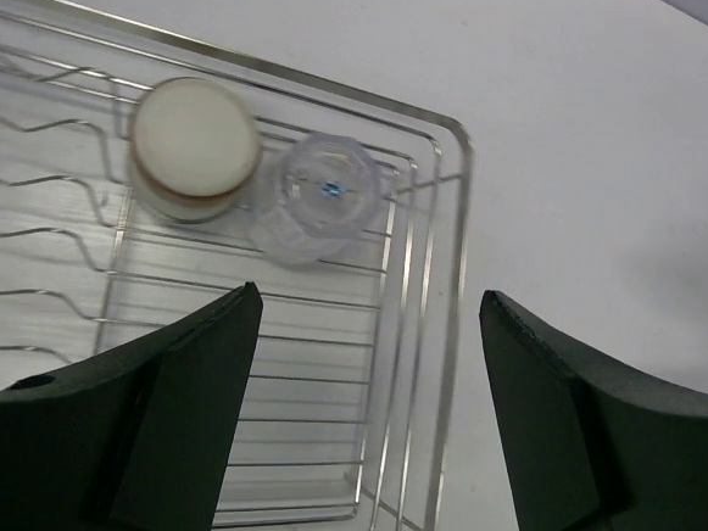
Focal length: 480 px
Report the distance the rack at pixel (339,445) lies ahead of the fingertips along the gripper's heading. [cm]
Approx. 3.6cm
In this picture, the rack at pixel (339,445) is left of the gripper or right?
Left
